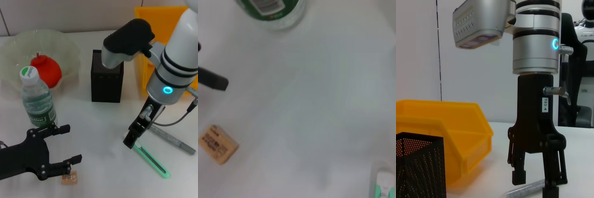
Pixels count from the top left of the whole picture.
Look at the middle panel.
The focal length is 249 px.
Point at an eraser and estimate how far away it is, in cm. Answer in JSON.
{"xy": [218, 144], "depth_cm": 23.0}
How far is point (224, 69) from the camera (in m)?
0.251
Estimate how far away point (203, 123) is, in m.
0.246
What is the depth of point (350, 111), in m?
0.233
